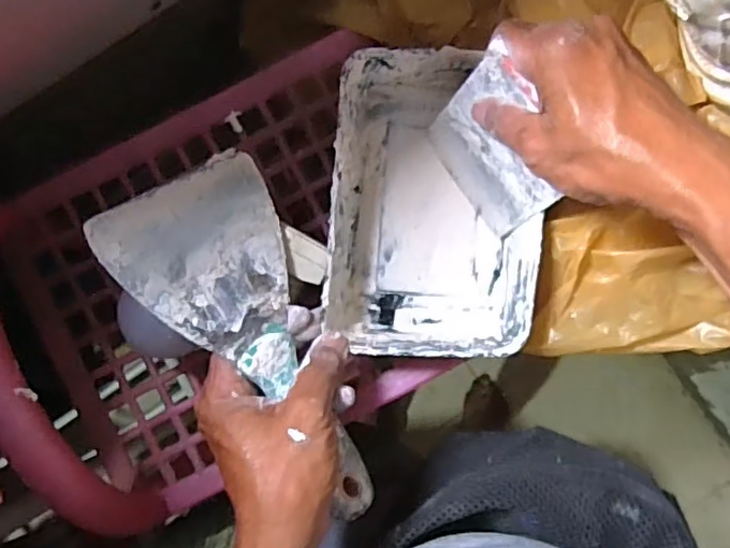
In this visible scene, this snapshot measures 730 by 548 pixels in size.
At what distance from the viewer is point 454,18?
0.37 m

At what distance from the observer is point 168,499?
1.258ft

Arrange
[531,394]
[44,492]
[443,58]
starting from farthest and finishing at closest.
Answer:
[531,394] > [443,58] > [44,492]

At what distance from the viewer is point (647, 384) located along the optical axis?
1.25 metres

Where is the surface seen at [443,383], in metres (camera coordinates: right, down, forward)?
(0.158, 0.219, 1.266)

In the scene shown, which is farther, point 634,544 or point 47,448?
point 634,544

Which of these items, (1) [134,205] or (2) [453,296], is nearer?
(1) [134,205]

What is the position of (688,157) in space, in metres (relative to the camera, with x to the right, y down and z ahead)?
(0.128, -0.046, 0.250)

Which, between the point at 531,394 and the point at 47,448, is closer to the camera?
the point at 47,448

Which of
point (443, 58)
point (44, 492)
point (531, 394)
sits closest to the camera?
point (44, 492)

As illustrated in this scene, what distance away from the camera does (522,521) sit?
0.36 meters

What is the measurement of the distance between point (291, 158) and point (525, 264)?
161 millimetres

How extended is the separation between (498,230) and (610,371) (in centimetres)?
96.0

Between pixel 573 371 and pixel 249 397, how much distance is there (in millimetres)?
1025

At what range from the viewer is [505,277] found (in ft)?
1.28

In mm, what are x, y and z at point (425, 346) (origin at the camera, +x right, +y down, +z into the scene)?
(34, 41, 358)

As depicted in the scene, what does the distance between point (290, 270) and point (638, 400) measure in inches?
42.87

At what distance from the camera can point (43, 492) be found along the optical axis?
0.32m

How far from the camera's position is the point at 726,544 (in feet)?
4.12

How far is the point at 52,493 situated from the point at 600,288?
1.025 feet

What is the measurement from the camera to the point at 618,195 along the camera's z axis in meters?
0.27

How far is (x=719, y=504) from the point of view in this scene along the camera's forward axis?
1246 millimetres

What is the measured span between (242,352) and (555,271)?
186mm
